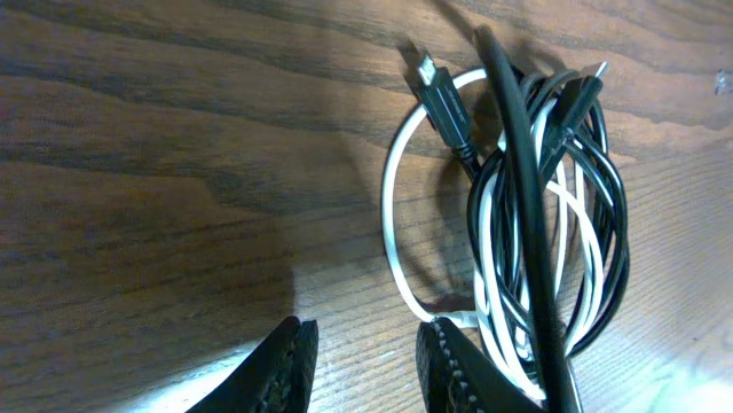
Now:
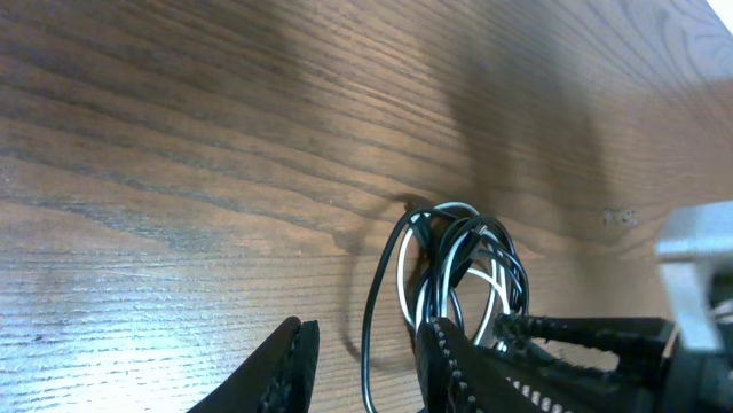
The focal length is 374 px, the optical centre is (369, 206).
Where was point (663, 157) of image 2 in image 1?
out of view
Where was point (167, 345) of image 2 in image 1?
out of view
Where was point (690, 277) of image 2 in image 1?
out of view
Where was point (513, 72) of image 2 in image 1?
out of view
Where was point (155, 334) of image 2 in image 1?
out of view
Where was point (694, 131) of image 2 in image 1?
out of view
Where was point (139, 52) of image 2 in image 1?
out of view
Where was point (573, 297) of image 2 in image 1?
[670, 215]
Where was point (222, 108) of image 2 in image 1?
out of view
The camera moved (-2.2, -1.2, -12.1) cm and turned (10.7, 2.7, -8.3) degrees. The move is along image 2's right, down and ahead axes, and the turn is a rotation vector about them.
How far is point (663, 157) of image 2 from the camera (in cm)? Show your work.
In image 1: out of view, so can't triangulate
Depth ~ 45.6 cm
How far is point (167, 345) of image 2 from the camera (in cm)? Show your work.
In image 1: out of view, so can't triangulate
Depth ~ 16.0 cm
